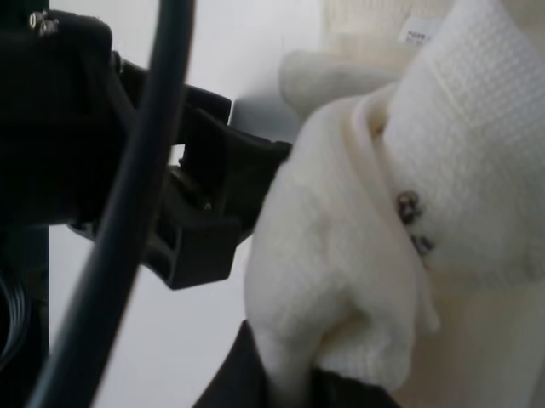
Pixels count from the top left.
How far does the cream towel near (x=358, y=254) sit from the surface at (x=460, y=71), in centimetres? roughly 4.0cm
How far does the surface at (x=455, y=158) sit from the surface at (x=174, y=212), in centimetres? roughly 7.1cm
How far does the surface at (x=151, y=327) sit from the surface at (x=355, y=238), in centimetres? roughly 30.4cm
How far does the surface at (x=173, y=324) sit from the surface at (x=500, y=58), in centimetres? roughly 28.6cm
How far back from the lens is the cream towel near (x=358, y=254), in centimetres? roughly 9.0cm
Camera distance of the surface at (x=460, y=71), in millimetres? roughly 97mm
